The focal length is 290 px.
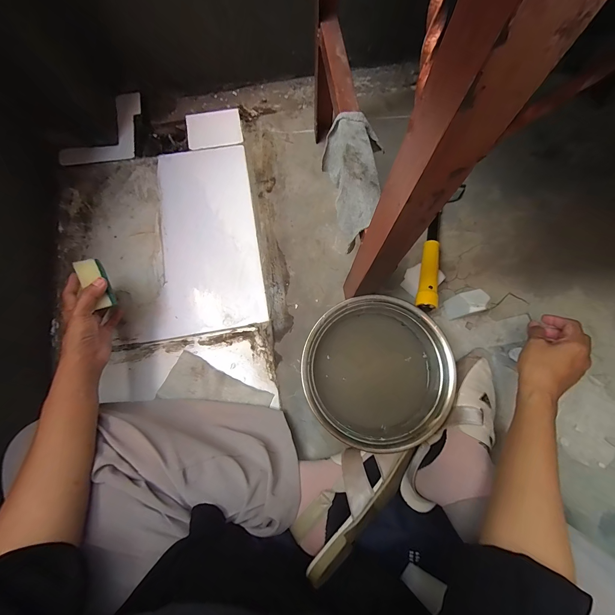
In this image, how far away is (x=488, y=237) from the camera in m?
0.564

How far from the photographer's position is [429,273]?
501 mm

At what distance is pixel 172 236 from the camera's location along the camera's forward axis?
56.5 cm

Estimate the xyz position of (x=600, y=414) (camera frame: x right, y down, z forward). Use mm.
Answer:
(493, 180, 484)

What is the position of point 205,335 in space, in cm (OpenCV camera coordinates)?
(-18.6, 5.1, 52.3)

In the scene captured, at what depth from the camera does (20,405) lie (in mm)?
452

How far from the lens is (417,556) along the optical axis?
422 millimetres

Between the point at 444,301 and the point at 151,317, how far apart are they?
539 millimetres

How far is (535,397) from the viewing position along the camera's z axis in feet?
1.137

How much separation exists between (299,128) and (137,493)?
702 mm

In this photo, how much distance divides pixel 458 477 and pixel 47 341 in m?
0.688

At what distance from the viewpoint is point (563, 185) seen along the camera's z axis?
0.589 metres

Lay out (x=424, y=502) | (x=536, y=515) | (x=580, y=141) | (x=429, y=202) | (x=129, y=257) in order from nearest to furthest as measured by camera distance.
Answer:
1. (x=429, y=202)
2. (x=536, y=515)
3. (x=424, y=502)
4. (x=129, y=257)
5. (x=580, y=141)

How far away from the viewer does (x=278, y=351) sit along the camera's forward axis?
0.523 metres

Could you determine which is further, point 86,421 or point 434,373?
point 434,373

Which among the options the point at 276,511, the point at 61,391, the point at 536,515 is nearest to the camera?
the point at 536,515

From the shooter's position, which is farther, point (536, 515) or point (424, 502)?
point (424, 502)

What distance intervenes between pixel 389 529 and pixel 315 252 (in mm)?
477

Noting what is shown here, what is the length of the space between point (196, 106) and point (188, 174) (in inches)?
8.08

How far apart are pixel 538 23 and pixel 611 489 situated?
666 mm

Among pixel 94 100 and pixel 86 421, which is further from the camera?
pixel 94 100

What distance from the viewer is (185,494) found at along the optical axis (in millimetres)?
381

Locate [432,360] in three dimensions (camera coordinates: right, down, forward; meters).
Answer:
(0.206, 0.088, 0.476)
